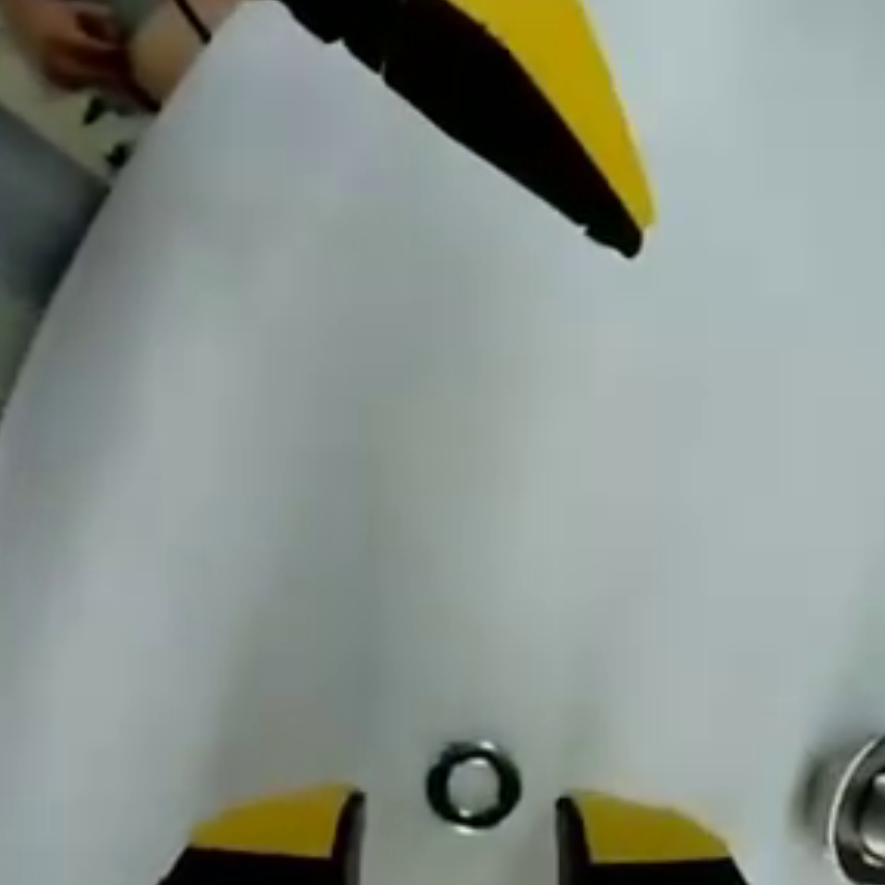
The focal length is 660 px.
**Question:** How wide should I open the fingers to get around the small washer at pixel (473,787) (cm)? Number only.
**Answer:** 2

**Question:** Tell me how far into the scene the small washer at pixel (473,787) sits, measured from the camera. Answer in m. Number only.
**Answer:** 0.13

